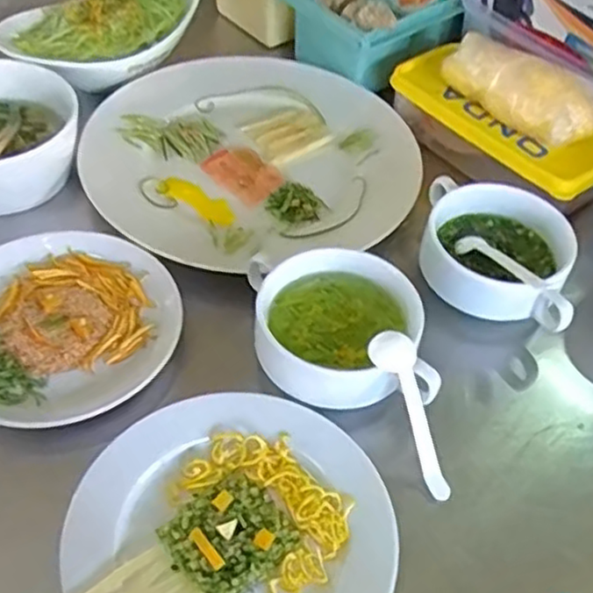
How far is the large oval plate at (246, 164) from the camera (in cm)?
58.3
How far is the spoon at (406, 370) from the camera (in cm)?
41.1
